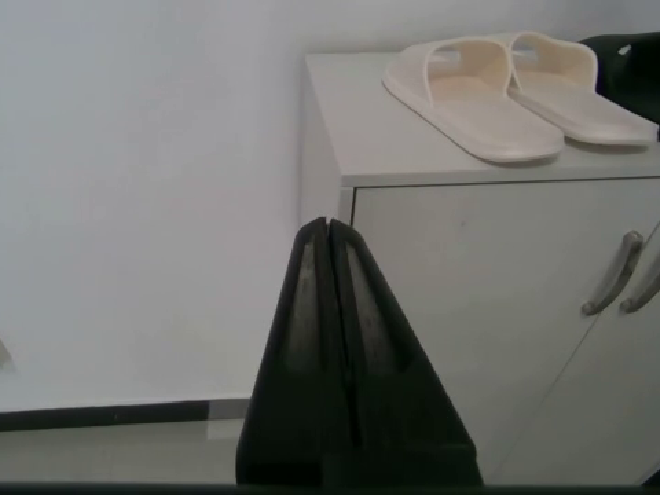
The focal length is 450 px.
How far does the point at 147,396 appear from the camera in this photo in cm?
71.4

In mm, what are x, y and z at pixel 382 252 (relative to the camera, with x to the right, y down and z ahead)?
(32, 3, 288)

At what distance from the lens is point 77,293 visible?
0.564 metres

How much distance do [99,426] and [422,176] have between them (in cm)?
74.2

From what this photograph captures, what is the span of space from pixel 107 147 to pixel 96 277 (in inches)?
7.21

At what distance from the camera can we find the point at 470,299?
1.088 ft

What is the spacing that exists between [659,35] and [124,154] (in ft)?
1.563

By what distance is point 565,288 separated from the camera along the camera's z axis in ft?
1.122

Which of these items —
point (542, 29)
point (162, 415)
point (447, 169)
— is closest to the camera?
point (447, 169)

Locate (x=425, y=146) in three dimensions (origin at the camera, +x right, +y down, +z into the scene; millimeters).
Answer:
(57, -62, 282)

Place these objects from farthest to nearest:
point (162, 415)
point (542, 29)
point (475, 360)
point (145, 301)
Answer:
point (162, 415) → point (145, 301) → point (542, 29) → point (475, 360)

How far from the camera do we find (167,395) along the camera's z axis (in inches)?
28.30

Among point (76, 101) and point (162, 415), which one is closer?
point (76, 101)

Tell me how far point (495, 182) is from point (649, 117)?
4.99 inches

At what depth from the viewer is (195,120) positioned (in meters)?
0.458

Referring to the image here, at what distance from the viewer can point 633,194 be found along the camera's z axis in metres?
0.297

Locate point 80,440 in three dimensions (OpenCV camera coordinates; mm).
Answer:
(-421, 326, 717)

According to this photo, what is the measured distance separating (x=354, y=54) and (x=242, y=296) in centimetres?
33.6

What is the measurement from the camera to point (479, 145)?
0.269 meters

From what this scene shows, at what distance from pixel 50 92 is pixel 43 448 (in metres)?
0.600

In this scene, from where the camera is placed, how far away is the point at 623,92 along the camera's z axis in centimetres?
33.8

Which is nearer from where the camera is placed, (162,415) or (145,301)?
(145,301)
